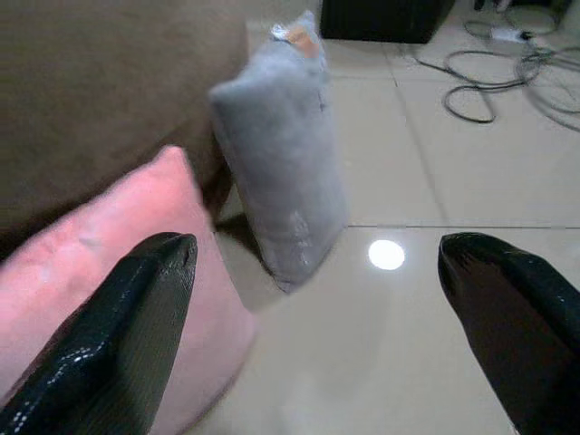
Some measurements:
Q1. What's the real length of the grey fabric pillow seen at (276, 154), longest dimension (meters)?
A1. 0.402 meters

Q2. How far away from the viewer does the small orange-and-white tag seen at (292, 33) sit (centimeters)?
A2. 52.2 centimeters

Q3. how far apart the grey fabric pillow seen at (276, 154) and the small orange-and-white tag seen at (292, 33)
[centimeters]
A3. 17.8 centimeters

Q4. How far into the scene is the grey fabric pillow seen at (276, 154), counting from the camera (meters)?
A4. 0.498 meters

